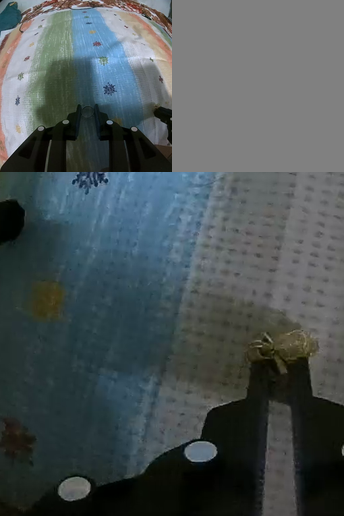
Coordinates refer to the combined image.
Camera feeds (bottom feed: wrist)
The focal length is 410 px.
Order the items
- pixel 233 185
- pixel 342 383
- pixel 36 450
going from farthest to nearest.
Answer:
pixel 36 450 → pixel 233 185 → pixel 342 383

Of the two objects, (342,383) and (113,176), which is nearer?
(342,383)

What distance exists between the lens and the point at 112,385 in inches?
5.72

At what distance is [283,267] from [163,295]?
0.139ft

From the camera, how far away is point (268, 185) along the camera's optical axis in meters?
0.128

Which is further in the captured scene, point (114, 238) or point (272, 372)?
point (114, 238)

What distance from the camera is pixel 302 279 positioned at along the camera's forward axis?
120 millimetres

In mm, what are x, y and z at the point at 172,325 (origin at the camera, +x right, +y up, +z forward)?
(0, 6, 138)

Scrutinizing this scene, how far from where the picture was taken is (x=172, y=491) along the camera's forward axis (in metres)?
0.074

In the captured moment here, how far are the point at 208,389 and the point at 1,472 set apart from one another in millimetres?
103

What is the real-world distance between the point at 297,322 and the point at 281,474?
0.157 feet

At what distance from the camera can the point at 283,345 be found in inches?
4.66

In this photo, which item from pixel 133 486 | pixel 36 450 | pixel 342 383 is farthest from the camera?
pixel 36 450

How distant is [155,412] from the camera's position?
13.7 centimetres

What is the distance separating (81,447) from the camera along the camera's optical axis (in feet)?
0.486

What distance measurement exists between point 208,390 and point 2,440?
0.097 m

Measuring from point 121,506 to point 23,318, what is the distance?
4.31 inches

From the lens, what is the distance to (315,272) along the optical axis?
11.9 centimetres

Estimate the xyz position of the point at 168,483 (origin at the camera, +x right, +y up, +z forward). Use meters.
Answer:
(-0.002, -0.027, 0.076)

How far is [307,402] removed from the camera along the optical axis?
96 mm

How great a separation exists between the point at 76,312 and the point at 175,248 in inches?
1.84

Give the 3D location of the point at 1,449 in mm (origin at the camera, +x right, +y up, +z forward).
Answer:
(-76, -47, 163)
